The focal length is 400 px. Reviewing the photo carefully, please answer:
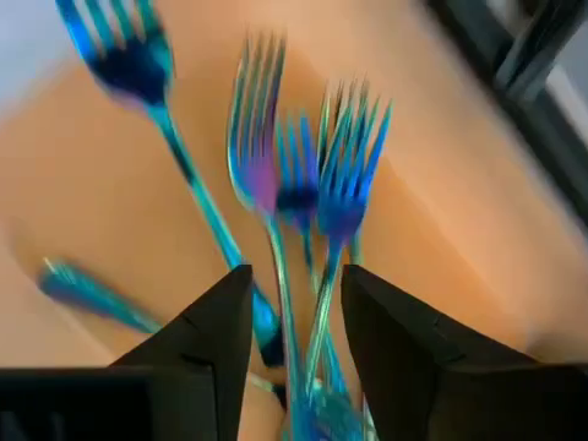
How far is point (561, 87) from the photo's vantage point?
0.702ft

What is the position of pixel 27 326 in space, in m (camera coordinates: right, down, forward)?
(-0.124, 0.049, 0.178)

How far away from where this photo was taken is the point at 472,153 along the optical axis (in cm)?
20.7

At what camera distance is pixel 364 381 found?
94 millimetres

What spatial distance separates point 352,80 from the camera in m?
0.190

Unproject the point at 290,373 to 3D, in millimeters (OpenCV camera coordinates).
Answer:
(-2, 75, 197)

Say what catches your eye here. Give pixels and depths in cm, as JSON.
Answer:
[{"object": "teal-blue forks", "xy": [295, 159], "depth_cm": 18.6}]

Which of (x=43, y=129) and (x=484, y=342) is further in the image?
(x=43, y=129)

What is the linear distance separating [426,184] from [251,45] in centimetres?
11.0

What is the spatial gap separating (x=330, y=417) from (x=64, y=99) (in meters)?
0.197

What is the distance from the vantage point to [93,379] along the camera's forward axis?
1.31 inches

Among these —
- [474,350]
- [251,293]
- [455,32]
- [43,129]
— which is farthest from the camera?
[455,32]

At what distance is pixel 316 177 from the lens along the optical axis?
0.624 feet

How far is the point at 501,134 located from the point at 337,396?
6.19 inches

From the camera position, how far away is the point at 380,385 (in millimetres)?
85

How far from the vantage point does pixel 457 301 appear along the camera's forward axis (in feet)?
0.737

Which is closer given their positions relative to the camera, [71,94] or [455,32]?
[71,94]

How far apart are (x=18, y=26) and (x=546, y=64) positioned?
0.807 ft
